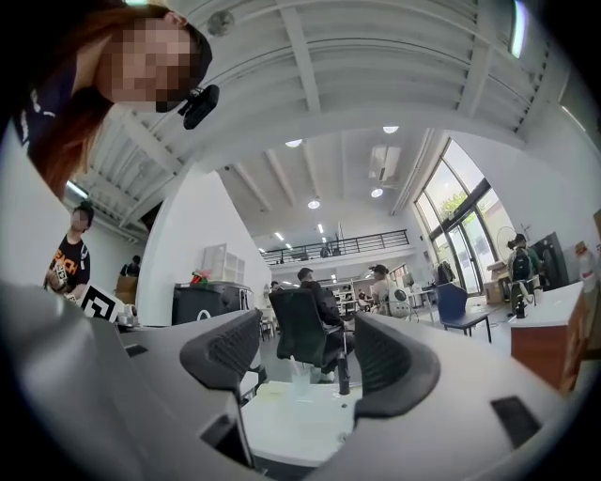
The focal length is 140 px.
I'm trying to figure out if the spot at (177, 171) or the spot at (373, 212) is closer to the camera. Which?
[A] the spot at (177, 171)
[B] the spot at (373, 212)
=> A
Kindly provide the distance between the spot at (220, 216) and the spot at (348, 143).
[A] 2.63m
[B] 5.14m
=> B
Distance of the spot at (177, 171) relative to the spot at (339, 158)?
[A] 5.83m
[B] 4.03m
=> A
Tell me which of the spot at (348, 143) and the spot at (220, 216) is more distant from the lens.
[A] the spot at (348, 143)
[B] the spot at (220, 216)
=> A
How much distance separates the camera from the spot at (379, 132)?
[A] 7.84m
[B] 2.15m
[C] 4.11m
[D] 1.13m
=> C
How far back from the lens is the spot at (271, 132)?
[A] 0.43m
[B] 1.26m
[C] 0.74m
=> B
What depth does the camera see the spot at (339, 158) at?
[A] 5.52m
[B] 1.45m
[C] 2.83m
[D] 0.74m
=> A
